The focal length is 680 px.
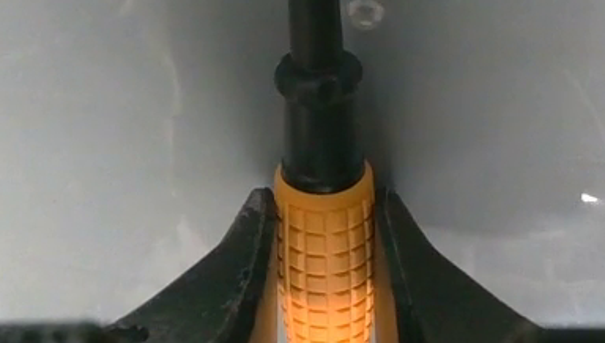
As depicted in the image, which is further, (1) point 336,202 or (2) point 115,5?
(2) point 115,5

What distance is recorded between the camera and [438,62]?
0.435ft

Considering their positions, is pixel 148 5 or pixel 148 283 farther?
pixel 148 283

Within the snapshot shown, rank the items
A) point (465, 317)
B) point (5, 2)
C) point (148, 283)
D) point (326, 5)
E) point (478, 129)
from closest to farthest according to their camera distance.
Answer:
1. point (465, 317)
2. point (326, 5)
3. point (478, 129)
4. point (5, 2)
5. point (148, 283)

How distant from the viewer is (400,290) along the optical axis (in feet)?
0.299

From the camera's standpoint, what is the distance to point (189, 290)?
0.303ft

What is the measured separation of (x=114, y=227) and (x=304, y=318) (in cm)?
6.4

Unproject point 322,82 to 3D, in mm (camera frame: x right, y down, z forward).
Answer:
(4, -16, 118)

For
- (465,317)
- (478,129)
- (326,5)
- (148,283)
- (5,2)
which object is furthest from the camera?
(148,283)

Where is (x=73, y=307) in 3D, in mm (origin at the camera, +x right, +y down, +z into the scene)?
(-64, 38, 197)

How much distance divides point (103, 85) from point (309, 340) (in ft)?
0.248

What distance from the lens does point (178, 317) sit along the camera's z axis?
0.082 m

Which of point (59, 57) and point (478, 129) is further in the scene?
point (59, 57)

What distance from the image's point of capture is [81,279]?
0.628 feet

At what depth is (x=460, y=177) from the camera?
0.472ft

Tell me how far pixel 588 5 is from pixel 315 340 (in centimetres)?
8.6

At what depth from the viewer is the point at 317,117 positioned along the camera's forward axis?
0.121 m

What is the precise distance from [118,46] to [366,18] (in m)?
0.060

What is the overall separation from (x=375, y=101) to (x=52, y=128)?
84mm

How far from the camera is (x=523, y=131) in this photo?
0.135 m

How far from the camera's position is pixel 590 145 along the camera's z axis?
0.134 meters

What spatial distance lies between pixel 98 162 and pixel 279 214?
68 mm

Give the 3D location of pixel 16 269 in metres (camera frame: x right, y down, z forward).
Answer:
(-0.080, 0.027, 0.197)
